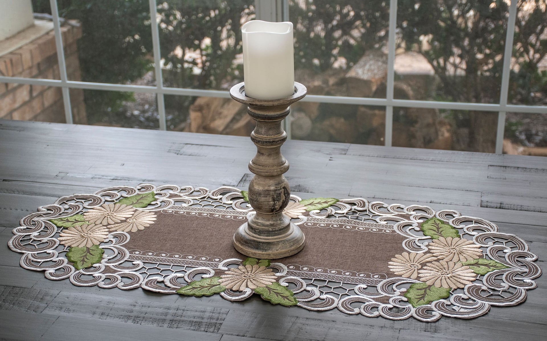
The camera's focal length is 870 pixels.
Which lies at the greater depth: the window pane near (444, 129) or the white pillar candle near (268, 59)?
The window pane.
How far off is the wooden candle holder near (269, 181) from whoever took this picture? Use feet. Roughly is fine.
4 ft.
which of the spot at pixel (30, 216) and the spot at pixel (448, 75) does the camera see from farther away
The spot at pixel (448, 75).
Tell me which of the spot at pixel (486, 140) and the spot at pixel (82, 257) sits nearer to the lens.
The spot at pixel (82, 257).
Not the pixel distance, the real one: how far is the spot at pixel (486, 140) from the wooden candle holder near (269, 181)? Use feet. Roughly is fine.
3 ft.
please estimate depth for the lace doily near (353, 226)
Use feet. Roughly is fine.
5 ft.
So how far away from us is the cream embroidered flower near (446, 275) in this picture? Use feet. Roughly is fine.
4 ft.
